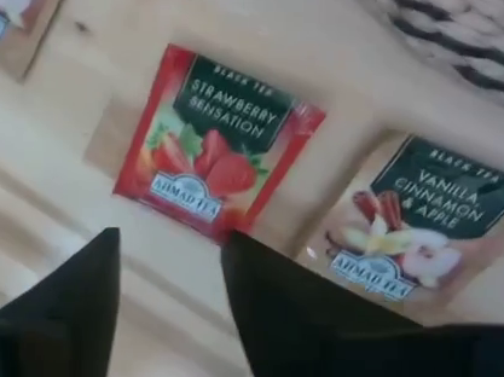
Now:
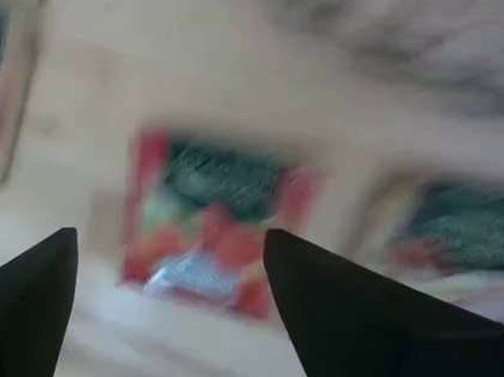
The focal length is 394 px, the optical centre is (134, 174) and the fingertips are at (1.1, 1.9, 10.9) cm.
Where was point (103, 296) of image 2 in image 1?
[96, 205]
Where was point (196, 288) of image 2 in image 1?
[183, 209]
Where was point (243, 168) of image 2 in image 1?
[251, 103]
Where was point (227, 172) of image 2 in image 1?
[235, 104]
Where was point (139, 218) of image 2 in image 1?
[147, 134]
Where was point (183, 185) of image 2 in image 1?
[192, 109]
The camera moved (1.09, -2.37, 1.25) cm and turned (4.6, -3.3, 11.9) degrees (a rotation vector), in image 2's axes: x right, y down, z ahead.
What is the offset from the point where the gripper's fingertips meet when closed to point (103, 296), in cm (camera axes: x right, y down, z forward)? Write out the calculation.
Same point in image 1: (96, 205)
Lens distortion: small
Without the rotation = (96, 205) rotated by (-4.6, 3.3, -11.9) degrees = (129, 242)
Shift in y = 242 - 296 = -54 px
Pixels from centre = 242 - 174 = 68 px
Depth = (focal length * move down - pixels from centre * move ahead) / shift = (394 * (-2.37) - 68 * 1.25) / (-54) = (-933.78 - 85) / (-54) = -1018.78 / (-54) = 18.9 cm
Right of the camera = (x - centre x) * depth / focal length = (103 - 134) * 18.9 / 394 = -1.5 cm
Down from the camera = (y - centre y) * depth / focal length = (296 - 174) * 18.9 / 394 = 5.9 cm
Offset = (right, down, depth) - fingertips = (-1.5, 5.9, 18.9) - (1.1, 1.9, 10.9) = (-2.6, 4.0, 8.0) cm
Would closing now pinch that exact spot? no
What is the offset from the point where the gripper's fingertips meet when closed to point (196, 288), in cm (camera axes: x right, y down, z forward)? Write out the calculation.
Same point in image 1: (183, 209)
Lens distortion: small
Without the rotation = (183, 209) rotated by (-4.6, 3.3, -11.9) degrees = (216, 228)
Shift in y = 228 - 288 = -60 px
Pixels from centre = 228 - 174 = 54 px
Depth = (focal length * move down - pixels from centre * move ahead) / shift = (394 * (-2.37) - 54 * 1.25) / (-60) = (-933.78 - 67.5) / (-60) = -1001.28 / (-60) = 16.7 cm
Right of the camera = (x - centre x) * depth / focal length = (196 - 134) * 16.7 / 394 = 2.6 cm
Down from the camera = (y - centre y) * depth / focal length = (288 - 174) * 16.7 / 394 = 4.8 cm
Offset = (right, down, depth) - fingertips = (2.6, 4.8, 16.7) - (1.1, 1.9, 10.9) = (1.5, 2.9, 5.8) cm
Would closing now pinch that exact spot? no
